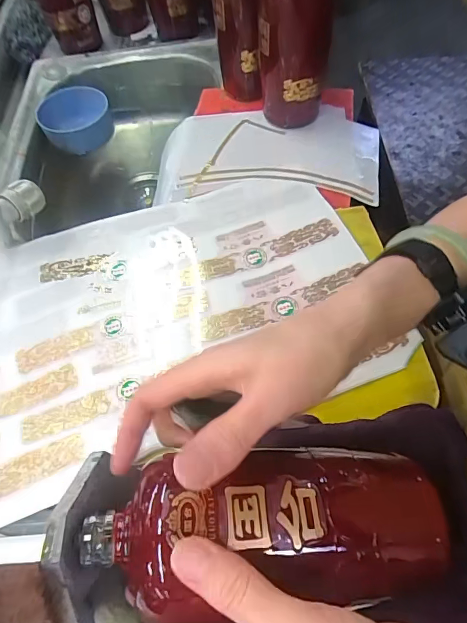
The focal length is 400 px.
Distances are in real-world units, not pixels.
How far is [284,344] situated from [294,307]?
17.7cm

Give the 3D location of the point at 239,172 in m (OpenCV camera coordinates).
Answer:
(0.007, -0.172, 0.494)

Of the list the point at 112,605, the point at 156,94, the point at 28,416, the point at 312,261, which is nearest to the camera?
the point at 112,605

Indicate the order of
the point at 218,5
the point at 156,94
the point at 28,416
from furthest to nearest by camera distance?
the point at 156,94 > the point at 218,5 > the point at 28,416

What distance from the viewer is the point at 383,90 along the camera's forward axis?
35.05 inches

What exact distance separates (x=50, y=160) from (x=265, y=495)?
0.604 meters

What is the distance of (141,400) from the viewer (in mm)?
229

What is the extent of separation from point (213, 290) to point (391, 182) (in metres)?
0.510

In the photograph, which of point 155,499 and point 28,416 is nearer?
point 155,499

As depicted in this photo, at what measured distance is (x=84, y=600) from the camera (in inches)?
8.18

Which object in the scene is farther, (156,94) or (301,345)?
(156,94)

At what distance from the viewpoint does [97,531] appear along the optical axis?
209 millimetres

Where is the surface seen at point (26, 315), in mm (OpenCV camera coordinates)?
(-209, 4, 402)

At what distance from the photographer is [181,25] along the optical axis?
2.346ft

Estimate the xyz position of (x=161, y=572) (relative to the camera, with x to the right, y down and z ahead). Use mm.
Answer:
(-35, 125, 192)

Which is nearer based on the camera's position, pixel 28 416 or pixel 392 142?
pixel 28 416

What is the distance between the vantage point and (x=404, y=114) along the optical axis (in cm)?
83.7

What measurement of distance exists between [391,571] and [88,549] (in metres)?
0.159

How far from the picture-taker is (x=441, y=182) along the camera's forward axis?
725 mm

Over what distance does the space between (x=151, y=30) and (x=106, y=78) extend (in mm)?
123

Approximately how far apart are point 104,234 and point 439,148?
26.66 inches

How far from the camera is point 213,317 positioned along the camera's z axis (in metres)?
0.382

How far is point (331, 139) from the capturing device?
1.707 ft
